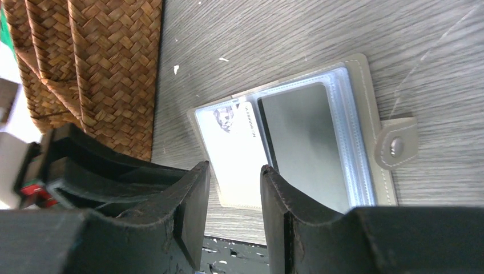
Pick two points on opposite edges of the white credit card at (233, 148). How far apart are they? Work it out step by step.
Actual size ≈ 10.1 cm
Endpoints: (222, 106), (251, 208)
Apparent size = √((251 − 222)² + (208 − 106)²) = 106 px
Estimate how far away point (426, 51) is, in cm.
12.2
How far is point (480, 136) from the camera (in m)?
0.119
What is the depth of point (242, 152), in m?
0.206
